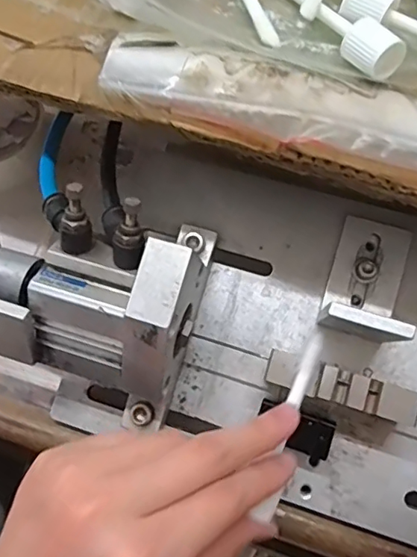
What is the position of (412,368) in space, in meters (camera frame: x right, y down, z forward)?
(0.105, 0.046, 0.279)

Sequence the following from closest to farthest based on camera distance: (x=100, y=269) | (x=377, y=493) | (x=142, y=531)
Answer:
(x=142, y=531)
(x=100, y=269)
(x=377, y=493)

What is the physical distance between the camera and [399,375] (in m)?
0.279

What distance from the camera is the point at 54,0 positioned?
26.4cm

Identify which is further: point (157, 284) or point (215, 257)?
point (215, 257)

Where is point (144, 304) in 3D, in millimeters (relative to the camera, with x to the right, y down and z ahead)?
(-27, 11, 229)

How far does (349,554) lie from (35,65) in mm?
282

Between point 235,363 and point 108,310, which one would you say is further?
point 235,363

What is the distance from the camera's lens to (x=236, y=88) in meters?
0.217

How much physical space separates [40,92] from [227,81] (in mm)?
88

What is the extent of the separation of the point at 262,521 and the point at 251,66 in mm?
192

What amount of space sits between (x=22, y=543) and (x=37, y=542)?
1.1cm

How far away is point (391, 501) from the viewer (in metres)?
0.268

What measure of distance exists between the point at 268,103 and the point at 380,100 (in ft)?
0.146

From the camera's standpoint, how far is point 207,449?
20.4cm

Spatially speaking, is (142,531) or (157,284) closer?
(142,531)

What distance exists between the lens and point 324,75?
0.720ft

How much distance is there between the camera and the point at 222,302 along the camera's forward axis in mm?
294

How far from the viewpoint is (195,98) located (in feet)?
0.719

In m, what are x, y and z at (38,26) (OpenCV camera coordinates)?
(-0.083, -0.122, 0.256)

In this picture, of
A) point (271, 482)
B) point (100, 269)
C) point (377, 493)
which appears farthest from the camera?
point (377, 493)

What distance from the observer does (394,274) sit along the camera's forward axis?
0.917 feet

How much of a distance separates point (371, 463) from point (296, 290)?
0.308ft
